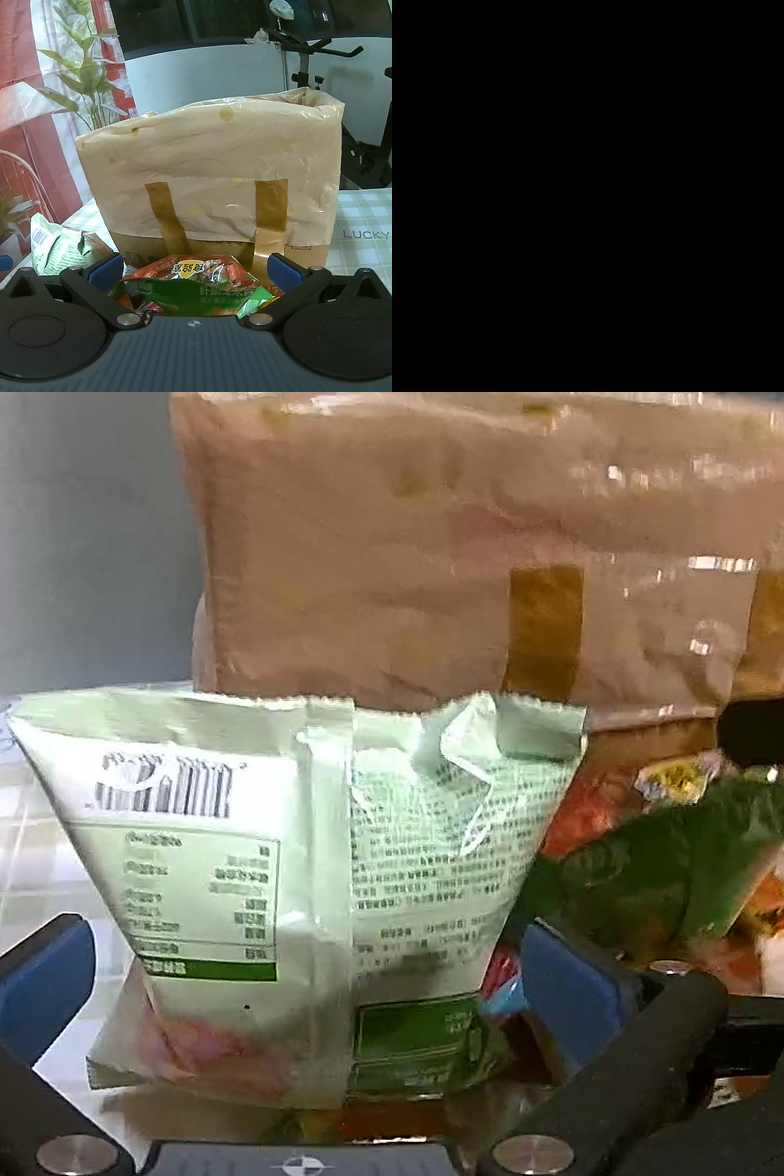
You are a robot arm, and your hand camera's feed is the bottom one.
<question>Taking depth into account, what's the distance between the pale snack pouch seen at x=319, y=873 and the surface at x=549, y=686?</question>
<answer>Somewhere around 174 mm.</answer>
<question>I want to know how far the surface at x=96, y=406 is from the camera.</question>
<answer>Estimated at 1154 mm.</answer>
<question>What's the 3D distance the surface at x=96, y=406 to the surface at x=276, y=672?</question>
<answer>That's roughly 1169 mm.</answer>
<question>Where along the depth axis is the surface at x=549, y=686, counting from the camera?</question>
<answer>Around 292 mm.</answer>
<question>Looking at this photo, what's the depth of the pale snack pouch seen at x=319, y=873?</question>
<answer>I'd estimate 144 mm.</answer>
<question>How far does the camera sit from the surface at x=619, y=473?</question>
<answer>That's 250 mm.</answer>
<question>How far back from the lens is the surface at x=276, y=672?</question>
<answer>270 mm, roughly.</answer>
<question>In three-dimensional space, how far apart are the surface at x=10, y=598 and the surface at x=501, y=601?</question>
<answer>The distance is about 1126 mm.</answer>
